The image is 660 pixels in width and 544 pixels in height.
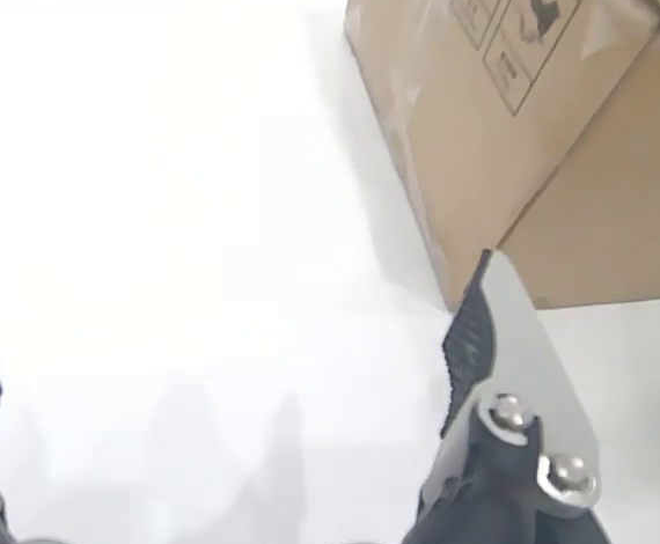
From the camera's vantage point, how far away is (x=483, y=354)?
11.2 centimetres

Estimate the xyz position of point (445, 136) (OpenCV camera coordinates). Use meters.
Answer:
(0.053, -0.064, 0.272)

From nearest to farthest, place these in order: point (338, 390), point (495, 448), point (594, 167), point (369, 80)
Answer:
point (495, 448), point (594, 167), point (338, 390), point (369, 80)

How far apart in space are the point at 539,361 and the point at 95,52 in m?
0.36

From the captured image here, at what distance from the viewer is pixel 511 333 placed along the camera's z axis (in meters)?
0.11

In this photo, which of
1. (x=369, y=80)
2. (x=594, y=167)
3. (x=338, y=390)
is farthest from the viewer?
(x=369, y=80)

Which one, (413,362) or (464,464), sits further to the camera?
(413,362)

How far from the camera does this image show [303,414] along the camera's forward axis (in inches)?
9.99

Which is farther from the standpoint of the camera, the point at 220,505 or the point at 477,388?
the point at 220,505

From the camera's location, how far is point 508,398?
0.10m

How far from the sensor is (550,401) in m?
0.10

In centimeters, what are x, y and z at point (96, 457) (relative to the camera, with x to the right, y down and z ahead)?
(-9.7, 8.0, 22.6)

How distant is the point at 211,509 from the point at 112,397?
0.06 m

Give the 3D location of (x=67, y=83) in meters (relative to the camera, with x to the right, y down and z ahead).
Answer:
(-0.172, -0.126, 0.336)

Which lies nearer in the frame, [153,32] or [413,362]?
[413,362]

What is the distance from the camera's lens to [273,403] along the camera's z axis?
254 mm

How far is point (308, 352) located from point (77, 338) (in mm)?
111

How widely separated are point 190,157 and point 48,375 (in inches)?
5.92

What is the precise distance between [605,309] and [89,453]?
0.26 metres

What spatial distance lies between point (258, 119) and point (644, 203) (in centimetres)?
20.8

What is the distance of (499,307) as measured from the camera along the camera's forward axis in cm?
11.8

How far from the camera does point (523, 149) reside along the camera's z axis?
21.5 cm

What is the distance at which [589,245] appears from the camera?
25.0 centimetres
